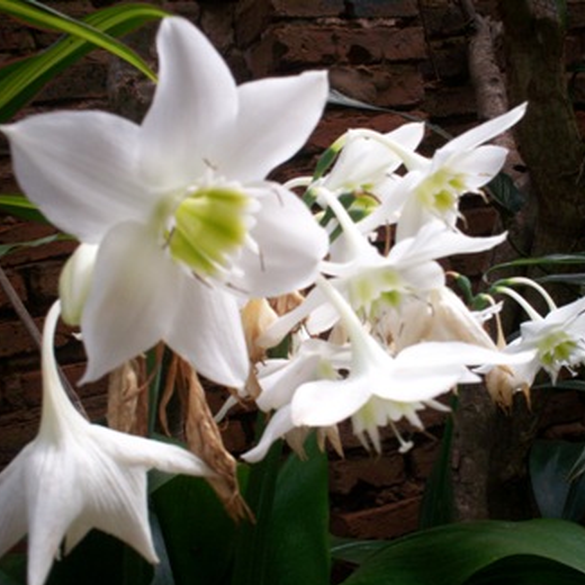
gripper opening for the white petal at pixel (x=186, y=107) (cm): 2.0
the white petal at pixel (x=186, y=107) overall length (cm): 3.9
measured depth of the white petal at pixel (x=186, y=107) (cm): 28.4
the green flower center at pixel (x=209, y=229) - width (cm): 2.3
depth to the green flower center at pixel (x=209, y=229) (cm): 29.7
